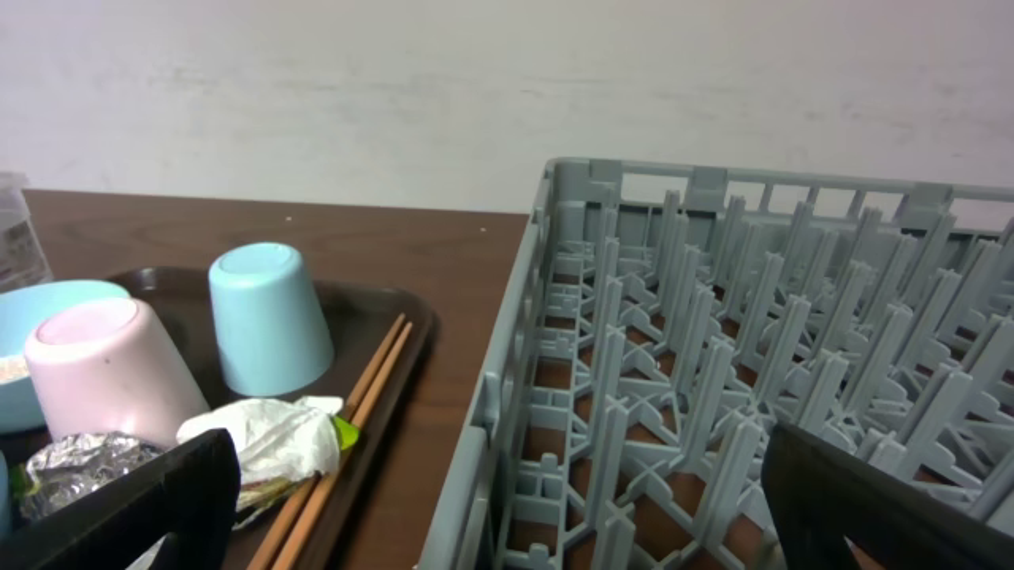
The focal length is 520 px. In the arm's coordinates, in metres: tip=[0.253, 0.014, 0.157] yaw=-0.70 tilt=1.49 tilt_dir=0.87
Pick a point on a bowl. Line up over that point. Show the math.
Bowl: pixel (29, 303)
Going straight down, the gripper lands: below the image
Gap right in the image ~ -0.328 m
Gap up in the image ~ 0.231 m
Image right, in the arm's axes = (cos(yaw), sin(yaw)) = (cos(-0.70), sin(-0.70)) = (0.765, -0.644)
Image up, in the arm's axes = (-sin(yaw), cos(yaw)) = (0.644, 0.765)
Move = gap right * image right + gap up * image up = -0.328 * (0.765, -0.644) + 0.231 * (0.644, 0.765) = (-0.102, 0.388) m
New position = tip + move = (0.253, 0.014) + (-0.102, 0.388) = (0.151, 0.402) m
Distance to move = sqrt((-0.102)**2 + 0.388**2) = 0.401 m
Lined up before moving (within 0.02 m)? 0.401 >= 0.02, so no
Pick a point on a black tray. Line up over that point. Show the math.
Black tray: pixel (360, 307)
Going straight down, the gripper lands: below the image
Gap right in the image ~ -0.121 m
Gap up in the image ~ 0.299 m
Image right, in the arm's axes = (cos(yaw), sin(yaw)) = (cos(-0.70), sin(-0.70)) = (0.765, -0.644)
Image up, in the arm's axes = (-sin(yaw), cos(yaw)) = (0.644, 0.765)
Move = gap right * image right + gap up * image up = -0.121 * (0.765, -0.644) + 0.299 * (0.644, 0.765) = (0.100, 0.307) m
New position = tip + move = (0.253, 0.014) + (0.100, 0.307) = (0.353, 0.321) m
Distance to move = sqrt(0.100**2 + 0.307**2) = 0.323 m
Lined up before moving (within 0.02 m)? 0.323 >= 0.02, so no
